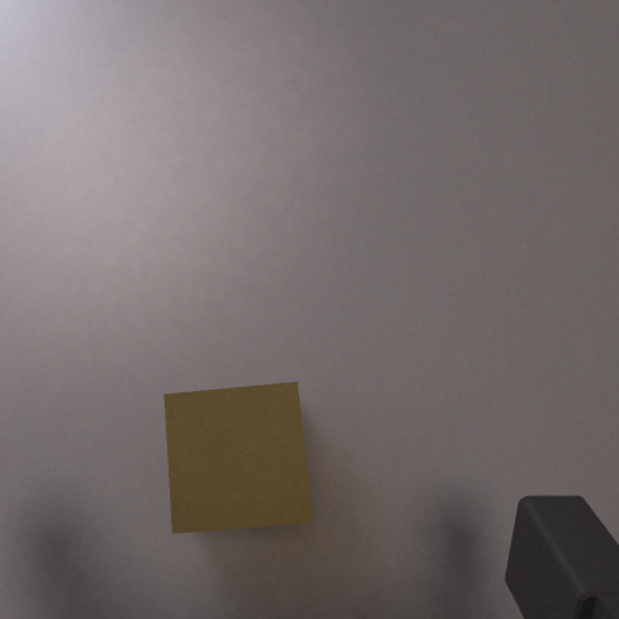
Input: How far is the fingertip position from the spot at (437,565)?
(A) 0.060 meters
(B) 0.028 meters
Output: A
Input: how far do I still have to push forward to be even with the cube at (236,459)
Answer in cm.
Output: 1.8 centimeters
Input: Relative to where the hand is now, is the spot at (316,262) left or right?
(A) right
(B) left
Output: A
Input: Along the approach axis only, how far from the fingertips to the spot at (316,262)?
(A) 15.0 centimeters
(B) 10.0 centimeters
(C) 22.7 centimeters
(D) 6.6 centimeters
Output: D
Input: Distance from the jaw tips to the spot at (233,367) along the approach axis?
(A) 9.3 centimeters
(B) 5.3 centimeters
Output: B
